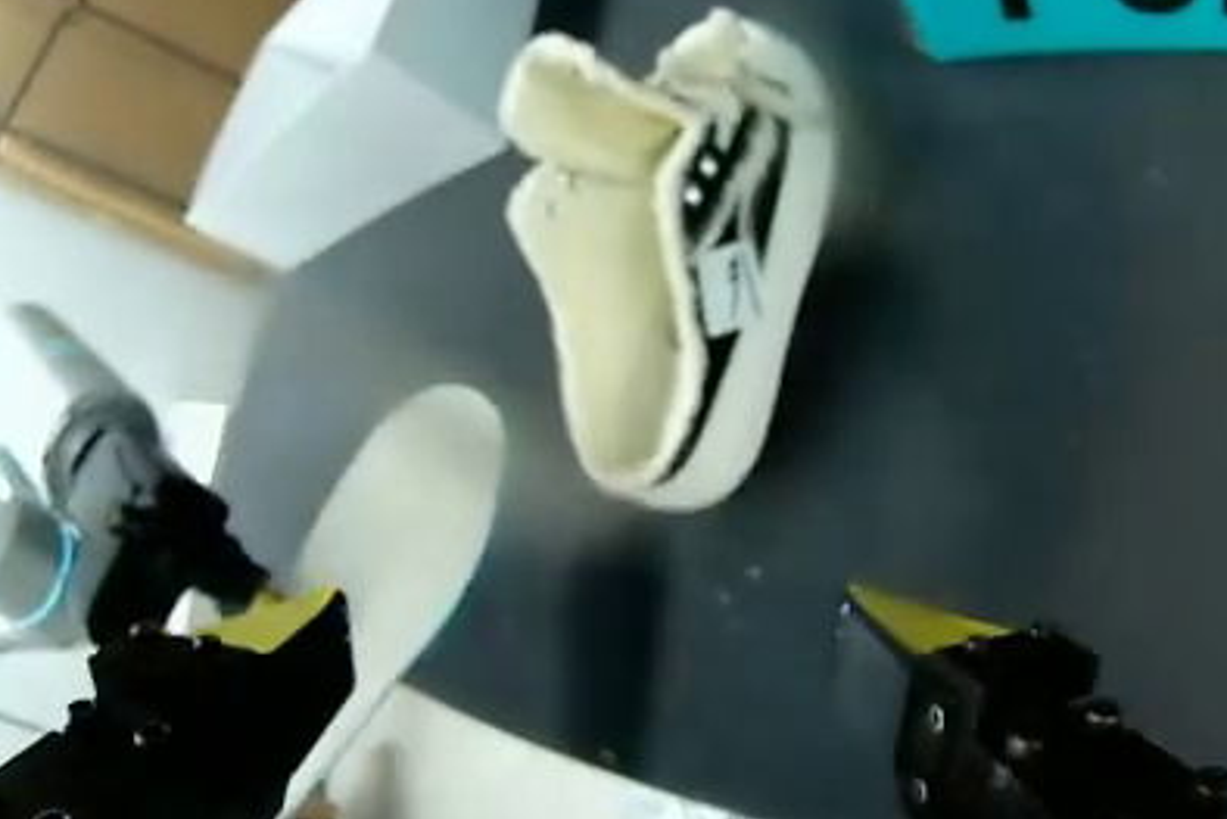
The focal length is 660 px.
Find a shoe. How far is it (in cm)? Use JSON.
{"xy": [667, 216], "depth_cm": 23.3}
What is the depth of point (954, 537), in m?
0.22
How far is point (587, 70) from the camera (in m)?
0.23
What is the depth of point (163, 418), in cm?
129.3
